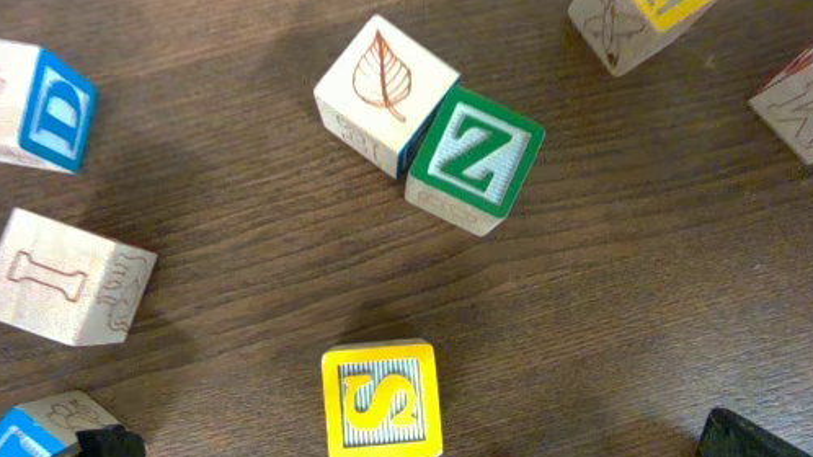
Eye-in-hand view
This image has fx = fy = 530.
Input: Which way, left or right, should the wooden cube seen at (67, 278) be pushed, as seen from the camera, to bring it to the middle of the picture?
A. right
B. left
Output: A
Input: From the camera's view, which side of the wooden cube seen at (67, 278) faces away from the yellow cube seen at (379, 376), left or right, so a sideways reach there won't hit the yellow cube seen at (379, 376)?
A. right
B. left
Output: B
